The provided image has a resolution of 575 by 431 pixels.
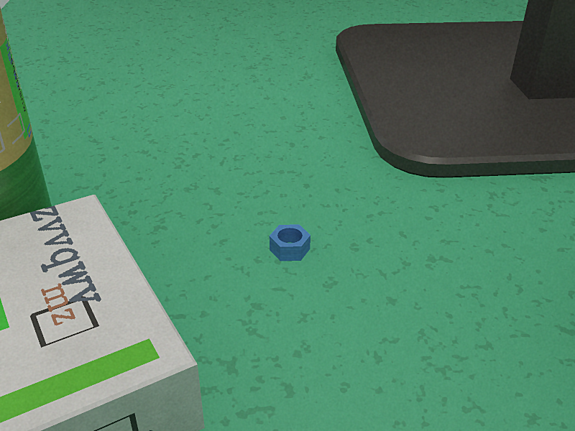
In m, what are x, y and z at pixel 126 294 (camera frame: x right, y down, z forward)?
(-0.044, 0.022, 0.169)

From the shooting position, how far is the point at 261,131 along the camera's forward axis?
30.0cm

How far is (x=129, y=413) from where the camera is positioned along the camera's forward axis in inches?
5.80

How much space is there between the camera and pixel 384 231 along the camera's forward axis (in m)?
0.24

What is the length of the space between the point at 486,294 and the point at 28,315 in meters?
0.14

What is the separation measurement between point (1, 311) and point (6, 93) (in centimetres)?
6.9

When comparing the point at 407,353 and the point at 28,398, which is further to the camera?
the point at 407,353

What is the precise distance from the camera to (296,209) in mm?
249

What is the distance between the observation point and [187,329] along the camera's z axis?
19.6cm

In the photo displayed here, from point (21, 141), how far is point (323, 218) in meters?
0.11

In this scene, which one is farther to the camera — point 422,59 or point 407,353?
point 422,59

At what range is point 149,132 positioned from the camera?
299 mm

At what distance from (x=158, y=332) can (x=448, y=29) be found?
0.30 metres

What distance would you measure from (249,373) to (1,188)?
9.7cm

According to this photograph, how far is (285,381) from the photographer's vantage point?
179 mm

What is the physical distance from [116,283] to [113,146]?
0.13 meters

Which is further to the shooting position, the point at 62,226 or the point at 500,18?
the point at 500,18

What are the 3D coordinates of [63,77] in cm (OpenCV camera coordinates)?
(-12.5, -7.7, 35.0)

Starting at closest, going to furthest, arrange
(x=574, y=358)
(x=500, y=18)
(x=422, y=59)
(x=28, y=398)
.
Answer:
(x=28, y=398) < (x=574, y=358) < (x=422, y=59) < (x=500, y=18)

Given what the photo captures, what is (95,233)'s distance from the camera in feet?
0.63

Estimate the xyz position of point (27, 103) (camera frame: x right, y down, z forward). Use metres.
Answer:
(-0.134, -0.058, 0.323)

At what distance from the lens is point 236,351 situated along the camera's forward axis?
188 millimetres

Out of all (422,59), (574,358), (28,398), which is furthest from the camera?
(422,59)
